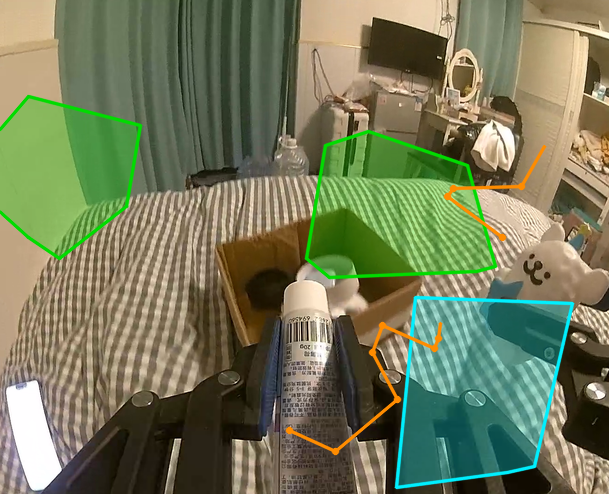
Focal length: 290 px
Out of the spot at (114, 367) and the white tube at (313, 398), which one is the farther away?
the spot at (114, 367)
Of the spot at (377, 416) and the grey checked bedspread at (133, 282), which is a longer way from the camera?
the grey checked bedspread at (133, 282)
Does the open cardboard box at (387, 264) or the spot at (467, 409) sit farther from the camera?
the open cardboard box at (387, 264)
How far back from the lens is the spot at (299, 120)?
approx. 204.8 centimeters
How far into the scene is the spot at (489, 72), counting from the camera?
approx. 192.9 centimeters
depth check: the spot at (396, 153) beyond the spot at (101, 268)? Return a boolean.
true
